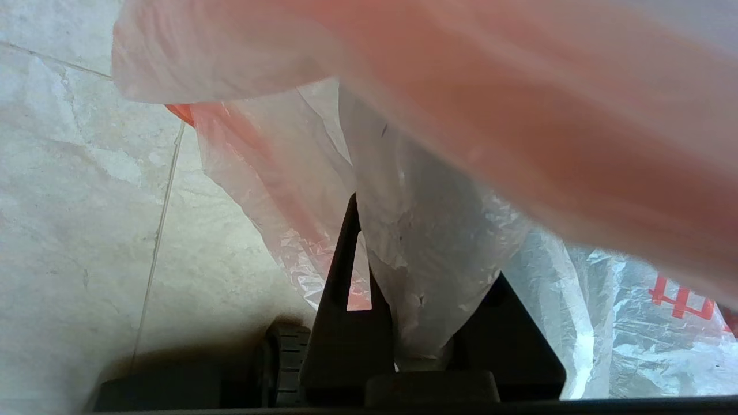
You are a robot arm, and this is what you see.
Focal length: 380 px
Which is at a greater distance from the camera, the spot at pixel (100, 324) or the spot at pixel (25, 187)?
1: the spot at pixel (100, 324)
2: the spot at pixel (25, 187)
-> 1
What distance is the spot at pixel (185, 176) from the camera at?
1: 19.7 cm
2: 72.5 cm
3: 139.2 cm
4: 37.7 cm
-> 4
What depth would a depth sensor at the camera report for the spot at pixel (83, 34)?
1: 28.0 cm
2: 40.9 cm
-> 1
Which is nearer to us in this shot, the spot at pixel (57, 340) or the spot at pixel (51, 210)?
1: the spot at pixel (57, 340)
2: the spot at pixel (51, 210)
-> 2
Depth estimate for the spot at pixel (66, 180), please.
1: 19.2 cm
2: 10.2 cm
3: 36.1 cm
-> 3
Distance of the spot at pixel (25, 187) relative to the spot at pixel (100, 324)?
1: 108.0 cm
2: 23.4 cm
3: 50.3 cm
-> 2
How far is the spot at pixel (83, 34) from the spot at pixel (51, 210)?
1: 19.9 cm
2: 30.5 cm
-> 1
